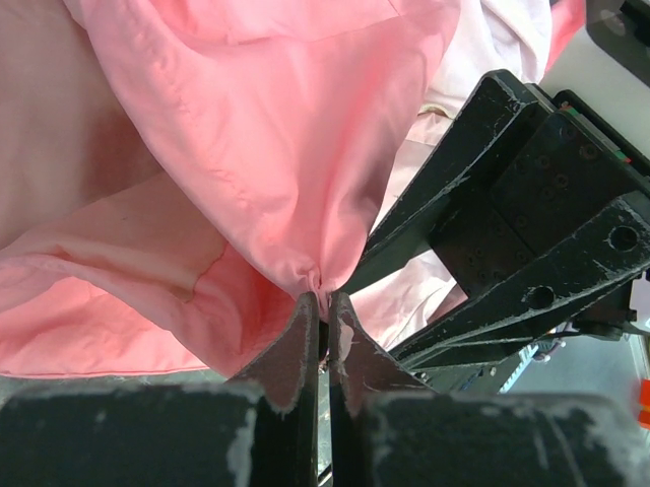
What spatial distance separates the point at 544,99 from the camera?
0.159m

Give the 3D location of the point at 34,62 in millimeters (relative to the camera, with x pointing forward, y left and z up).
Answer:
(268, 177, 110)

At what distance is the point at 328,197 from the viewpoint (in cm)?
18.2

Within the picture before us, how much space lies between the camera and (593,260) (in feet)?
0.462

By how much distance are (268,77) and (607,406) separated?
190 mm

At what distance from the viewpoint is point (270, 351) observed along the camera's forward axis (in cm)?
9.3

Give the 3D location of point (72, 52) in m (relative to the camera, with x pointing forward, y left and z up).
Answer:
(0.278, 0.160, 0.121)

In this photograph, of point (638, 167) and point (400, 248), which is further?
point (400, 248)

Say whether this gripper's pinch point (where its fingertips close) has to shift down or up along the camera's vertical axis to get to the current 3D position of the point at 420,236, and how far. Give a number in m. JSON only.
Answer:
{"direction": "up", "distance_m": 0.022}

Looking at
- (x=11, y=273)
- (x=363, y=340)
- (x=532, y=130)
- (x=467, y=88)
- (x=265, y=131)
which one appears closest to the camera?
(x=363, y=340)

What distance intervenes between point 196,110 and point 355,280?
0.096 m

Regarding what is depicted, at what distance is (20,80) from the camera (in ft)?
0.866

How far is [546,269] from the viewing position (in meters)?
0.150

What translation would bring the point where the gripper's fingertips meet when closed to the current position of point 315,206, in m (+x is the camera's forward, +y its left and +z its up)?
(0.035, 0.004, 0.035)

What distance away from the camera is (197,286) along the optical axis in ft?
0.739

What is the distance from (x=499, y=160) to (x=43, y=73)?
0.271m

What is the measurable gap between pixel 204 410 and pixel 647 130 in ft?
0.547

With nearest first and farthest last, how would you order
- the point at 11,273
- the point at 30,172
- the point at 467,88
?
the point at 11,273 → the point at 30,172 → the point at 467,88

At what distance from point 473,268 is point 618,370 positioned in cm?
76.9

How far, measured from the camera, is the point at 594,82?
0.498 feet

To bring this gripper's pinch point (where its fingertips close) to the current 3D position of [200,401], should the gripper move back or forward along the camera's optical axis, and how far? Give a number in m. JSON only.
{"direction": "back", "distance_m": 0.116}

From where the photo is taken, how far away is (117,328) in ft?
0.948

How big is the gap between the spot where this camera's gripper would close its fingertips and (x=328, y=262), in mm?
22

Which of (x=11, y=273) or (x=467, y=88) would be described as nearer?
(x=11, y=273)

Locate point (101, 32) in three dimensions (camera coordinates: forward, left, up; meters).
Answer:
(0.173, 0.089, 0.083)

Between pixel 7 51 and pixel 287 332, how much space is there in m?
0.274

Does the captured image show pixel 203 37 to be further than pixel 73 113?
No
